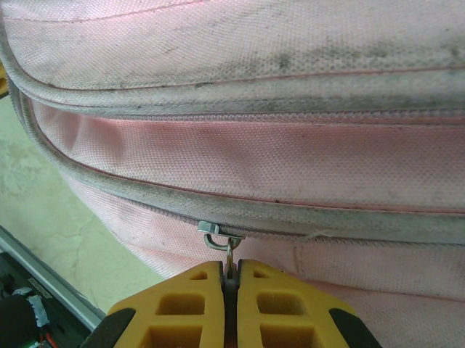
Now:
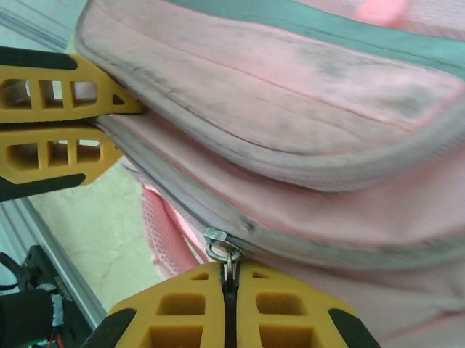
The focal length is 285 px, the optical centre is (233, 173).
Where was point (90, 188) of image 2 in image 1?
[35, 178]
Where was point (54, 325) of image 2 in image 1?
[39, 325]
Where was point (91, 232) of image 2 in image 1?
[50, 223]
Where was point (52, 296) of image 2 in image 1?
[29, 298]
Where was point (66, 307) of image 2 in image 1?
[47, 305]
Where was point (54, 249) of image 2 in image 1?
[20, 251]
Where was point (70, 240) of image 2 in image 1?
[32, 237]
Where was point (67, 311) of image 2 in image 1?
[49, 309]
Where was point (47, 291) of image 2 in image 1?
[23, 294]
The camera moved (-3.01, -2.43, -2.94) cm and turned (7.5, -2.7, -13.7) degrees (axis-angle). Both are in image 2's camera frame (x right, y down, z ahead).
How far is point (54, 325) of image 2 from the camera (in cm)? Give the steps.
Same point in image 1: (39, 325)
Lens distortion: small
Without the rotation = (39, 325) rotated by (-7.5, 2.7, 13.7) degrees = (10, 317)
Shift in x = 10 - 54 = -44 px
Pixels from centre = 10 - 233 = -223 px
Depth = (focal length · move right - pixels from centre · move ahead) / shift = (285 · (-3.01) - (-223) · (-2.94)) / (-44) = (-857.85 - 655.62) / (-44) = -1513.47 / (-44) = 34.4 cm
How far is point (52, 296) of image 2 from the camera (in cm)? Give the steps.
Same point in image 1: (29, 298)
Lens distortion: small
Without the rotation = (29, 298) rotated by (-7.5, 2.7, 13.7) degrees = (10, 286)
Shift in x = 10 - 52 = -42 px
Pixels from centre = 10 - 233 = -223 px
Depth = (focal length · move right - pixels from centre · move ahead) / shift = (285 · (-3.01) - (-223) · (-2.94)) / (-42) = (-857.85 - 655.62) / (-42) = -1513.47 / (-42) = 36.0 cm
